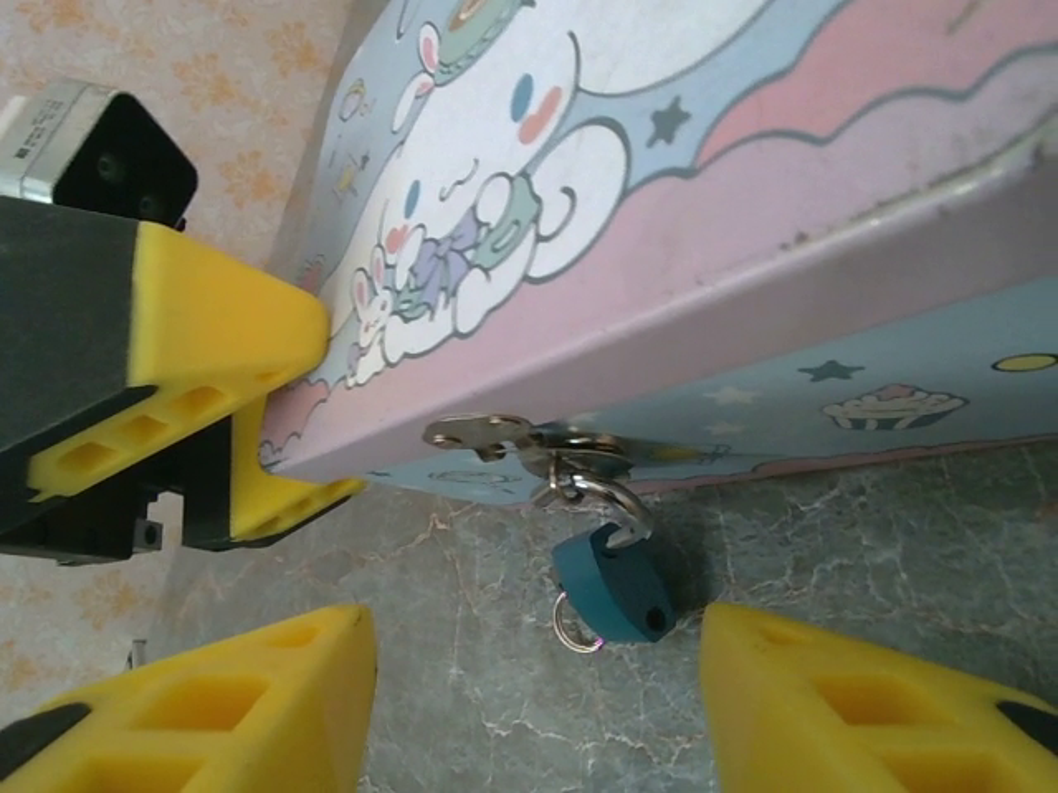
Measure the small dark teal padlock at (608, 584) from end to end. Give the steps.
True size: about 2.4 cm
Edges: (600, 527), (617, 641)
Size in pixels = sqrt((617 - 600)^2 + (641 - 527)^2) = 115 px
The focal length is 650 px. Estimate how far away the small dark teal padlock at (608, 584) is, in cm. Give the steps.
Depth = focal length * true size / size in pixels = 650 * 2.4 / 115 = 13.6 cm
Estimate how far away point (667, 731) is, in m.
0.134
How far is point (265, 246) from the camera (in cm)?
65.9
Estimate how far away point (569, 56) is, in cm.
8.7
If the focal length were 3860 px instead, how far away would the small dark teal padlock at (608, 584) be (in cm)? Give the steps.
Depth = focal length * true size / size in pixels = 3860 * 2.4 / 115 = 80.6 cm
